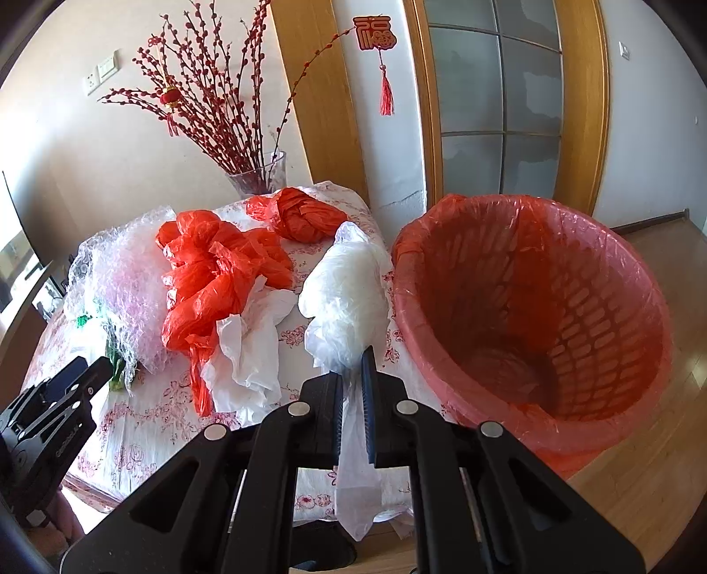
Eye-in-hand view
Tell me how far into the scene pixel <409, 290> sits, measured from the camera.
20.0 cm, roughly.

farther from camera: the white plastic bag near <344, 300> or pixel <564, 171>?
Probably pixel <564, 171>.

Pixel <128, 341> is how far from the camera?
Approximately 16.6 cm.

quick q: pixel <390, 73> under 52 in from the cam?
Yes

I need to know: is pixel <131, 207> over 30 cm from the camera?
Yes

